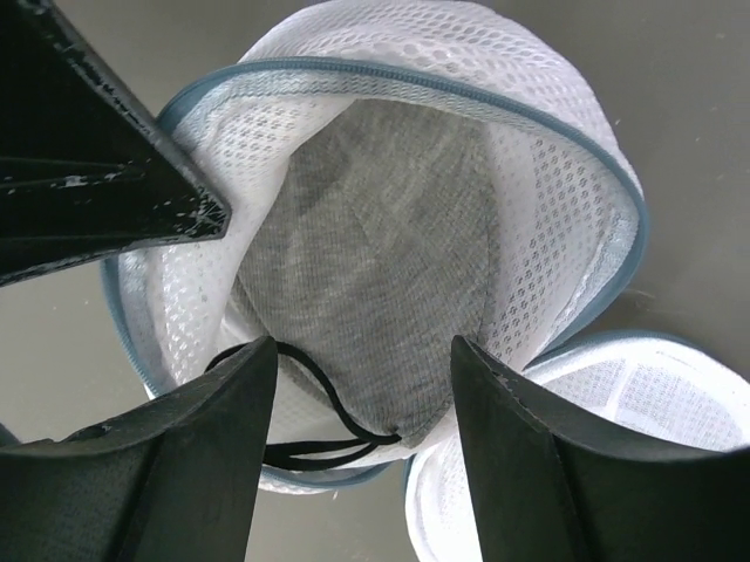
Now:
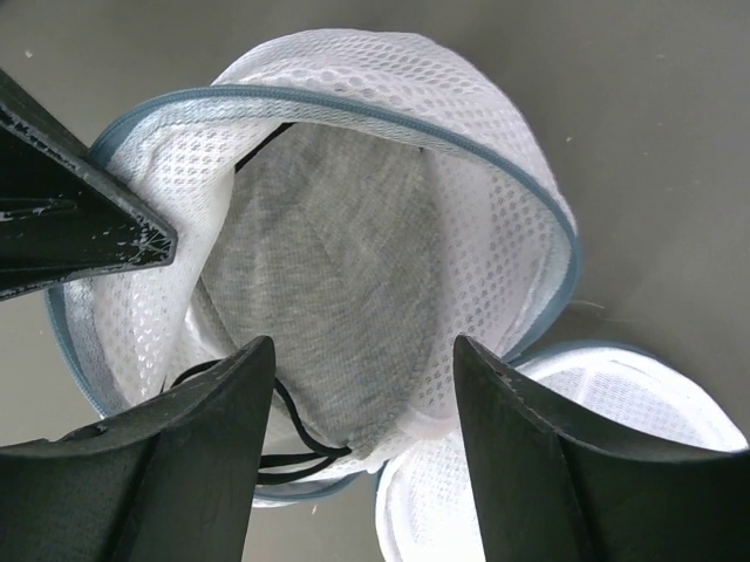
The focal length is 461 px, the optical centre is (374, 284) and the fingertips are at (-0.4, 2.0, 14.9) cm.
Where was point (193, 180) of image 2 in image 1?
[255, 157]
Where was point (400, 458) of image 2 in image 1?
[435, 445]
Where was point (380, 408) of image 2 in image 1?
[433, 395]
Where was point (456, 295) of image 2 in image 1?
[511, 281]
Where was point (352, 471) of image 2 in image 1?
[392, 458]
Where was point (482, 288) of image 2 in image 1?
[538, 274]
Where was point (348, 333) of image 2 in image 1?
[391, 318]
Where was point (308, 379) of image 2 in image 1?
[346, 364]
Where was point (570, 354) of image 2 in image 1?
[614, 343]
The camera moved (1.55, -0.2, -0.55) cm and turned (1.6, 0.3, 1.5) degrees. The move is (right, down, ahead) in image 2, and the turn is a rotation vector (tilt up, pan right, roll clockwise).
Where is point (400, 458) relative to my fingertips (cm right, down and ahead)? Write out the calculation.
In image 1: (435, 445)
Lens distortion: small
Without the rotation = (435, 445) rotated by (-1.6, -0.3, -1.5) degrees = (438, 458)
Disparity in x = 438 − 400 = 38 px
Pixels from centre = 438 − 374 = 64 px
Depth = (focal length × move right − pixels from centre × move ahead) / disparity = (461 × 1.55 − 64 × (-0.55)) / 38 = (714.55 − (-35.2)) / 38 = 749.75 / 38 = 19.7 cm
Right of the camera = (x − centre x) × depth / focal length = (400 − 374) × 19.7 / 461 = 1.1 cm
Down from the camera = (y − centre y) × depth / focal length = (458 − 284) × 19.7 / 461 = 7.4 cm
Offset = (right, down, depth) − fingertips = (1.1, 7.4, 19.7) − (-0.4, 2.0, 14.9) = (1.5, 5.4, 4.8) cm
Is that point where the fingertips would close? no
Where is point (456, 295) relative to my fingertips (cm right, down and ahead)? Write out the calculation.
In image 1: (511, 281)
Lens distortion: small
Without the rotation = (511, 281) rotated by (-1.6, -0.3, -1.5) degrees = (508, 290)
Disparity in x = 508 − 456 = 52 px
Pixels from centre = 508 − 374 = 134 px
Depth = (focal length × move right − pixels from centre × move ahead) / disparity = (461 × 1.55 − 134 × (-0.55)) / 52 = (714.55 − (-73.7)) / 52 = 788.25 / 52 = 15.2 cm
Right of the camera = (x − centre x) × depth / focal length = (456 − 374) × 15.2 / 461 = 2.7 cm
Down from the camera = (y − centre y) × depth / focal length = (295 − 284) × 15.2 / 461 = 0.4 cm
Offset = (right, down, depth) − fingertips = (2.7, 0.4, 15.2) − (-0.4, 2.0, 14.9) = (3.1, -1.6, 0.3) cm
Is that point where the fingertips would close? maybe
